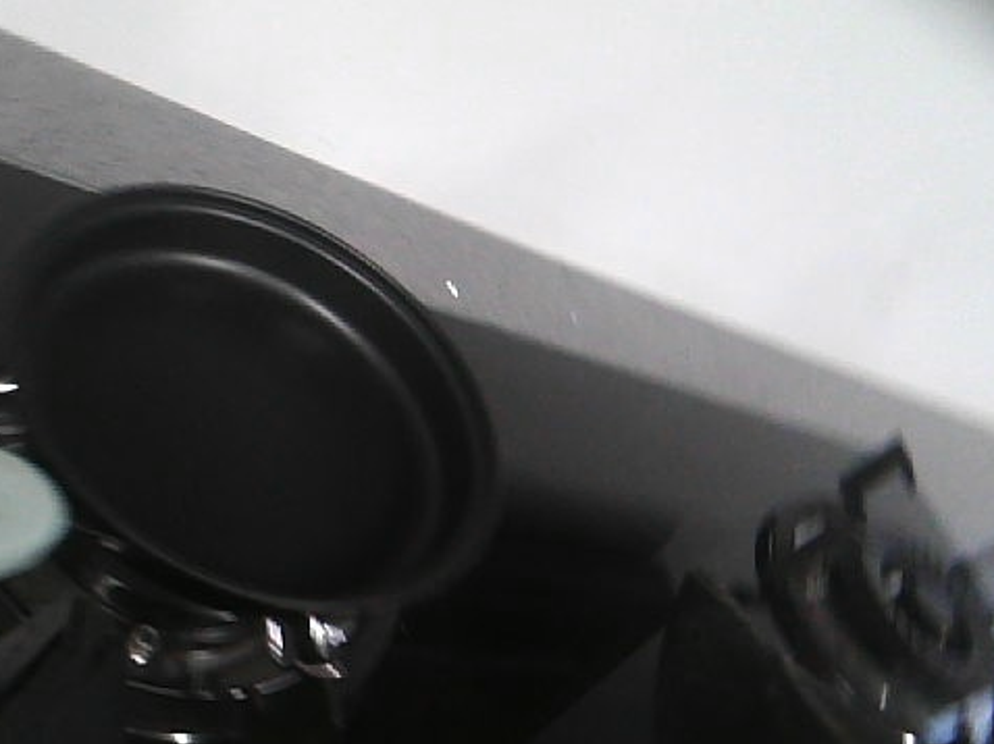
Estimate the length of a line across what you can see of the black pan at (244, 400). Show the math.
Real size ≈ 15.8 cm
Edges: (18, 298), (493, 509)
Size in pixels = √((493 − 18)² + (509 − 298)²) = 520 px
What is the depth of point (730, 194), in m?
0.659
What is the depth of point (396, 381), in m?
0.376
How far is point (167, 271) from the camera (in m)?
0.348
